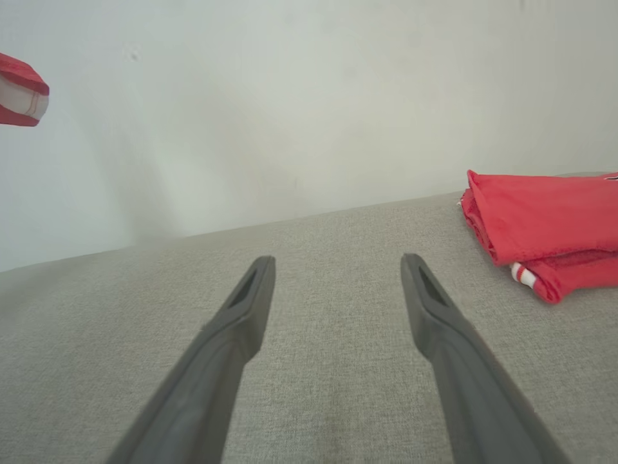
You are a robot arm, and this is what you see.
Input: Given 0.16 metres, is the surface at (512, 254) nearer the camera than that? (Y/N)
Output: N
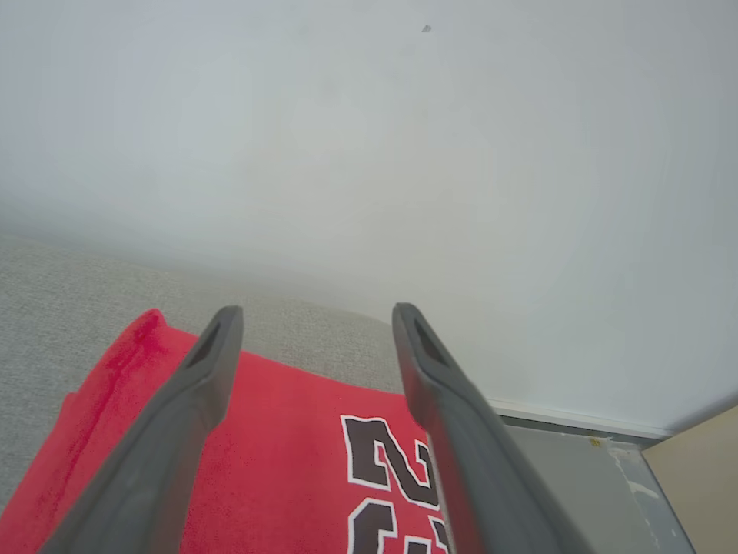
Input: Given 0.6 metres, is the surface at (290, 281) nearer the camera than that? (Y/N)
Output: Y
